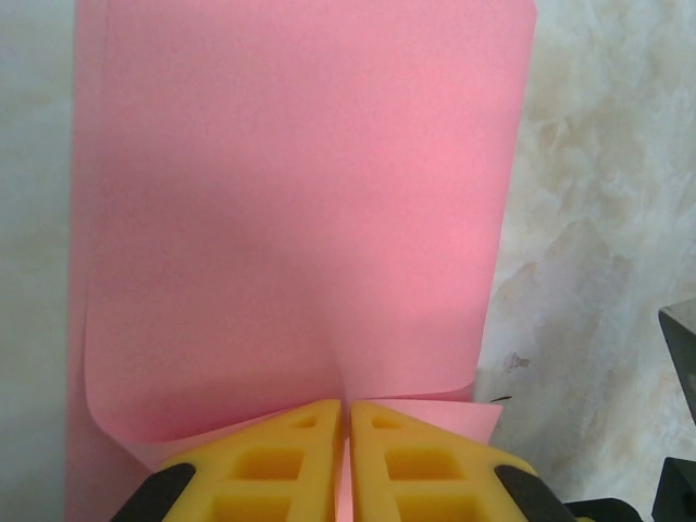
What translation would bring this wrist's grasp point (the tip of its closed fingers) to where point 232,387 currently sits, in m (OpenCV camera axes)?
(-0.021, -0.012, -0.016)

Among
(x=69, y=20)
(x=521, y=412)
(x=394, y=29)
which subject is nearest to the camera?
(x=69, y=20)

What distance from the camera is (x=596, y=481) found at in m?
0.187

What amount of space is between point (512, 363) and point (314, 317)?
0.250 feet

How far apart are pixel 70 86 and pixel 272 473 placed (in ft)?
0.217

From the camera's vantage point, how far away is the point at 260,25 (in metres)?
0.069

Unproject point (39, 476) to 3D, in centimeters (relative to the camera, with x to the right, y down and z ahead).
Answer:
(-4.5, 3.2, 6.3)

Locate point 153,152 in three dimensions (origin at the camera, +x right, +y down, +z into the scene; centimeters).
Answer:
(-2.8, -1.7, 6.4)

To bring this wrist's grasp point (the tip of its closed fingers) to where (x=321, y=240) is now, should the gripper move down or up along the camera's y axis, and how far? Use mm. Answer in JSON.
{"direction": "up", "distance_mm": 39}

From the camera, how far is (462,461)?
6.6 cm

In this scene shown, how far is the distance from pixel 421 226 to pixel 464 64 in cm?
3.8

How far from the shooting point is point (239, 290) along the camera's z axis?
0.076m

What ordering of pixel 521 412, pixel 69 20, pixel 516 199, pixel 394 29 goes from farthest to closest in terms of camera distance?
1. pixel 521 412
2. pixel 516 199
3. pixel 394 29
4. pixel 69 20

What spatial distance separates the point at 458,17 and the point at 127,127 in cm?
7.3

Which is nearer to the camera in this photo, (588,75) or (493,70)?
(493,70)

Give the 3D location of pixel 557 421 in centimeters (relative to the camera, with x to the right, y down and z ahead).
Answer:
(7.9, 5.7, 15.5)

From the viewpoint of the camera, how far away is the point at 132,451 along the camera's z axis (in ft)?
0.230

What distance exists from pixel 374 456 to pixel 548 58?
0.362 ft

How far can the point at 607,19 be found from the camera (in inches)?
5.02

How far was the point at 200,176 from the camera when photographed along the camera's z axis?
0.224ft

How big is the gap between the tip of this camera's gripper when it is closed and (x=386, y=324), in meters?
0.023

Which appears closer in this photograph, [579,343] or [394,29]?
[394,29]

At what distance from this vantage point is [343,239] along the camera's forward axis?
0.283 ft

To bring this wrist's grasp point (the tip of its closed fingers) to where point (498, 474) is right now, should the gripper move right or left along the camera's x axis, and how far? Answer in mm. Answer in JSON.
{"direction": "right", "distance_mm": 22}

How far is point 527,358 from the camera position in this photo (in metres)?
0.135

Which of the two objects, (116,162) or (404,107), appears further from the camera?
(404,107)
